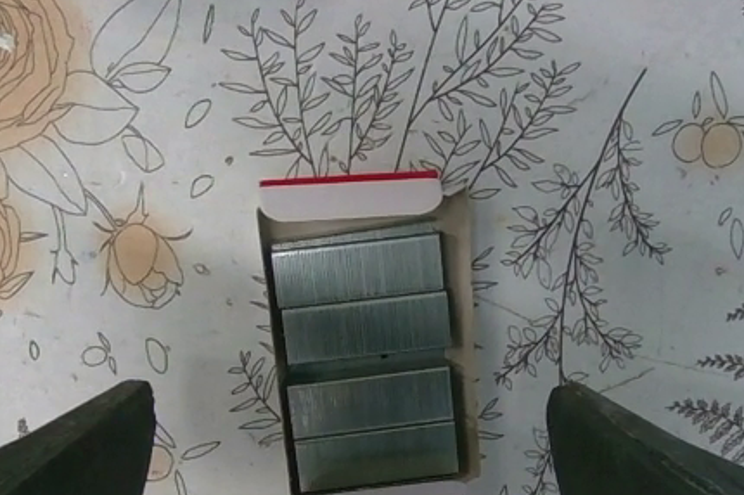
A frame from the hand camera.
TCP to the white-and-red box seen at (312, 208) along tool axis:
3.3 centimetres.
